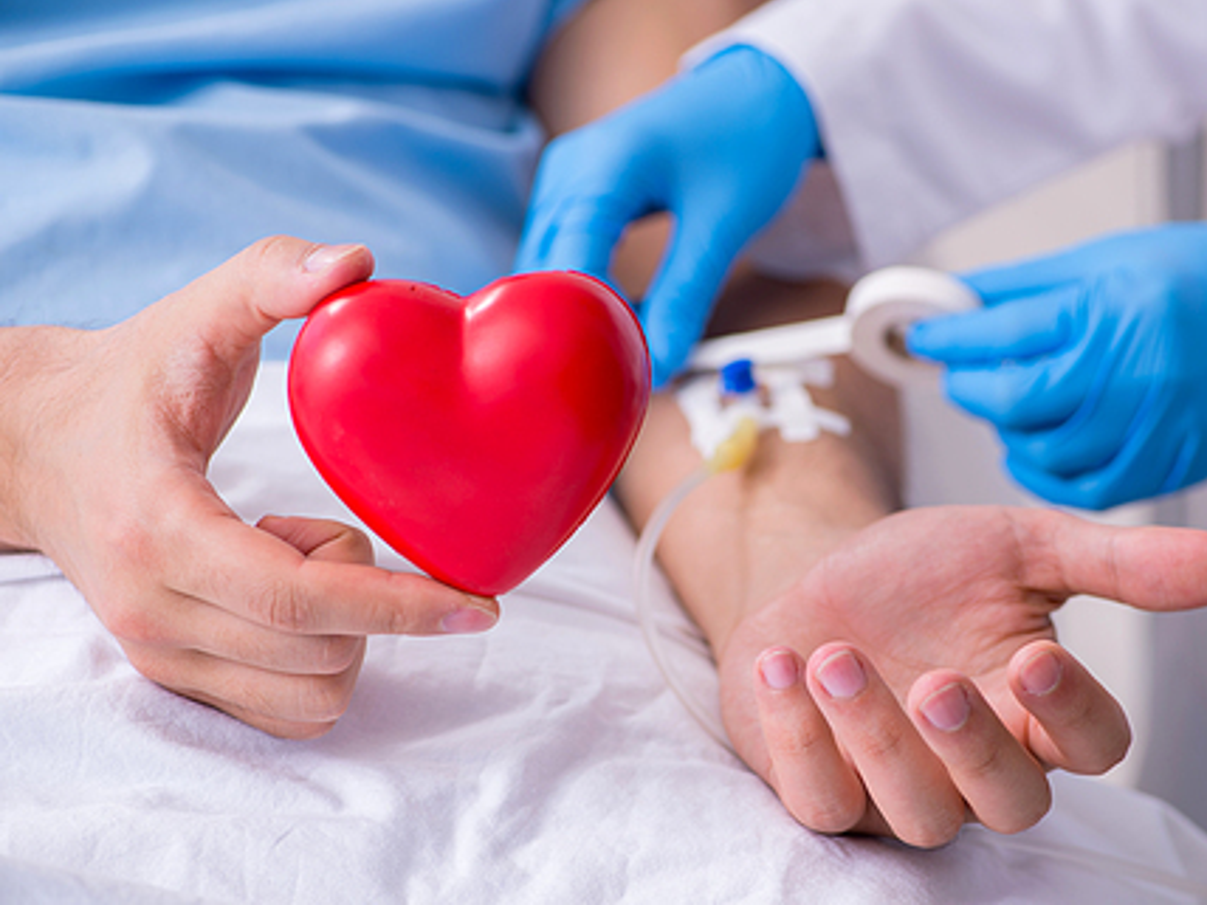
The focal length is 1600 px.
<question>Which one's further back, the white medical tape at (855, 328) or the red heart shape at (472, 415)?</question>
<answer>The white medical tape lies farther out.</answer>
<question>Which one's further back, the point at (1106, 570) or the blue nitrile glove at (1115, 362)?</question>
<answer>The blue nitrile glove at (1115, 362) lies farther out.</answer>
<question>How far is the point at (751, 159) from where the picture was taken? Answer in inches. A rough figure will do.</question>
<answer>Depth: 25 inches.</answer>
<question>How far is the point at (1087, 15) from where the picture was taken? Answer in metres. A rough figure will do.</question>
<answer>It's 0.67 metres away.</answer>
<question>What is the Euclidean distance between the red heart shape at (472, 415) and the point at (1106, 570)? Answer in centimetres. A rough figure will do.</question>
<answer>17 centimetres or so.</answer>
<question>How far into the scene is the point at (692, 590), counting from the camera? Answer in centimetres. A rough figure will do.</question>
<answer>Estimated at 54 centimetres.</answer>
